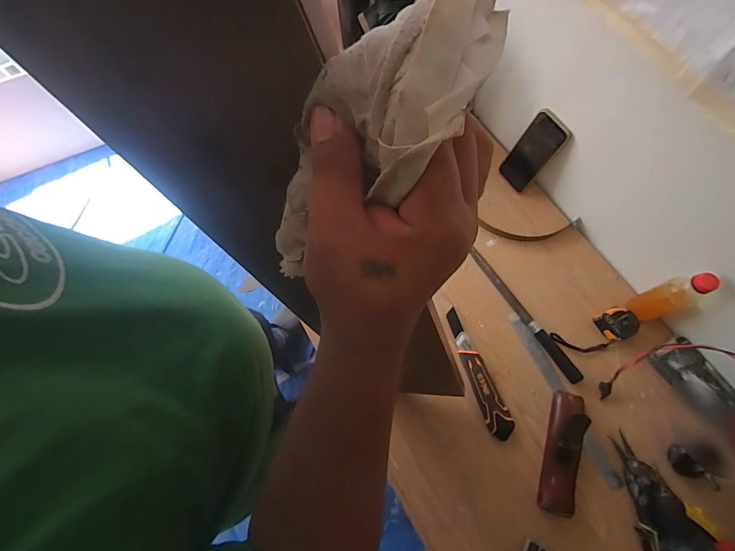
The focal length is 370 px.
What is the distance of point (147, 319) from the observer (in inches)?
10.50

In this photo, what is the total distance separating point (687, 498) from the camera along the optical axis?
2.005 feet

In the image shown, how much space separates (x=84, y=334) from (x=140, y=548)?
0.121 m

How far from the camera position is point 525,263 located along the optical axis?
78.0cm

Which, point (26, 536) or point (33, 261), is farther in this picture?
point (33, 261)

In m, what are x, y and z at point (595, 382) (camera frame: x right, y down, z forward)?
(0.414, 0.194, 0.670)

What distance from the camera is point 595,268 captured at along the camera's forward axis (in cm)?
76.6

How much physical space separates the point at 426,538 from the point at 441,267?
616mm

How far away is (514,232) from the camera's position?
2.581 feet

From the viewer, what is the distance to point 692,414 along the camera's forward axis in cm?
66.4

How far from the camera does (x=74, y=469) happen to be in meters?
0.171

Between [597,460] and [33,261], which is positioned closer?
[33,261]

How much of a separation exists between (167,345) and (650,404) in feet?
2.629

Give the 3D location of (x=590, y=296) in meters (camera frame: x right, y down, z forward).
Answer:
(0.455, 0.044, 0.751)

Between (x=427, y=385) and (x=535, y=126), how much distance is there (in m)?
0.551

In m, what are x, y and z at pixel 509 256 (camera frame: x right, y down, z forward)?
(0.303, -0.041, 0.785)

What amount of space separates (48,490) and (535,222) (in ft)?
2.722

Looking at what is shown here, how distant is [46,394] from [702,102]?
698mm

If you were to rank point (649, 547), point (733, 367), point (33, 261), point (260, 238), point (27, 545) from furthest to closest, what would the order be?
point (733, 367), point (649, 547), point (260, 238), point (33, 261), point (27, 545)

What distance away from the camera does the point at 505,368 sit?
700mm

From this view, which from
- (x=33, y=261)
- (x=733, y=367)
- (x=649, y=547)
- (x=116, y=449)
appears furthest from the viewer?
(x=733, y=367)

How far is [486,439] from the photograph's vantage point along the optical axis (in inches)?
25.35

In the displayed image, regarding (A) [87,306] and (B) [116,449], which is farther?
(A) [87,306]
